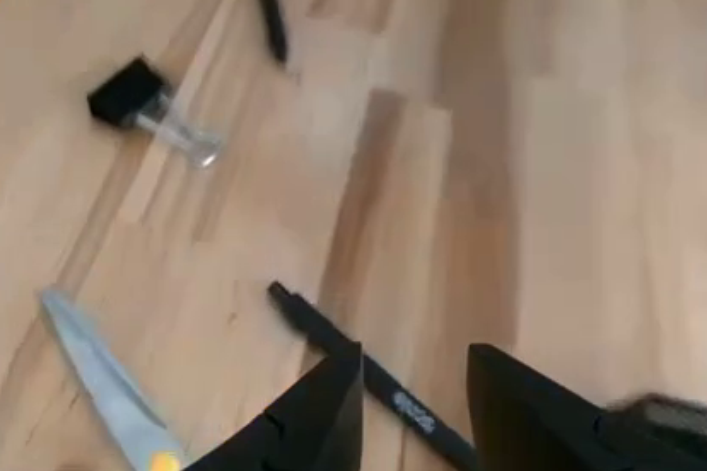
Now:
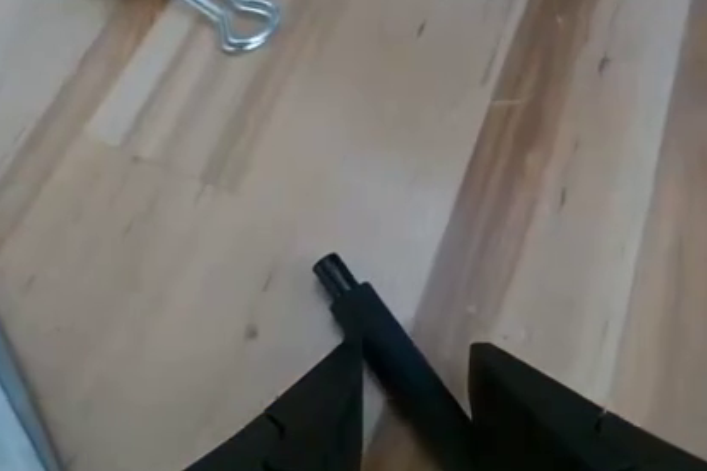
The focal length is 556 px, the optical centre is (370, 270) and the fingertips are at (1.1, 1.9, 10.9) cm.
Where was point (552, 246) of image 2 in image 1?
[384, 258]
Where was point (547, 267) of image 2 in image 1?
[382, 269]
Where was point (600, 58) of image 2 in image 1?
[403, 155]
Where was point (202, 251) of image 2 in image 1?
[198, 280]
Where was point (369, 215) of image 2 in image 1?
[286, 254]
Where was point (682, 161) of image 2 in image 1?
[451, 206]
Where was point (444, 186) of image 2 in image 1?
[326, 232]
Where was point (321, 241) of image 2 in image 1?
[262, 270]
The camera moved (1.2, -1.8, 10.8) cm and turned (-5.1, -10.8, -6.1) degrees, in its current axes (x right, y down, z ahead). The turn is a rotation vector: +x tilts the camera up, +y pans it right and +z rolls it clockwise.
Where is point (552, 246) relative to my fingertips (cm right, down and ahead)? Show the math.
Match in image 1: (384, 258)
Lens distortion: small
With the camera's turn undone = (384, 258) rotated by (5.1, 10.8, 6.1) degrees = (495, 215)
Shift in x = 495 − 552 = -57 px
Pixels from centre = 495 − 370 = 125 px
Depth = (focal length × move right − pixels from centre × move ahead) / shift = (556 × 1.2 − 125 × 10.8) / (-57) = (667.2 − 1350) / (-57) = -682.8 / (-57) = 12.0 cm
Right of the camera = (x − centre x) × depth / focal length = (552 − 370) × 12.0 / 556 = 3.9 cm
Down from the camera = (y − centre y) × depth / focal length = (246 − 270) × 12.0 / 556 = -0.5 cm
From the fingertips = (right, down, depth) − fingertips = (3.9, -0.5, 12.0) − (1.1, 1.9, 10.9) = (2.8, -2.4, 1.1) cm
If I closed now, would that point be between the fingertips? no
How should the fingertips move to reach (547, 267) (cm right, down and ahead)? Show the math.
Match in image 1: (382, 269)
Lens distortion: small
With the camera's turn undone = (382, 269) rotated by (5.1, 10.8, 6.1) degrees = (491, 226)
Shift in x = 491 − 547 = -56 px
Pixels from centre = 491 − 370 = 121 px
Depth = (focal length × move right − pixels from centre × move ahead) / shift = (556 × 1.2 − 121 × 10.8) / (-56) = (667.2 − 1306.8) / (-56) = -639.6 / (-56) = 11.4 cm
Right of the camera = (x − centre x) × depth / focal length = (547 − 370) × 11.4 / 556 = 3.6 cm
Down from the camera = (y − centre y) × depth / focal length = (267 − 270) × 11.4 / 556 = -0.1 cm
From the fingertips = (right, down, depth) − fingertips = (3.6, -0.1, 11.4) − (1.1, 1.9, 10.9) = (2.5, -2.0, 0.5) cm
If I closed now, would that point be between the fingertips? maybe
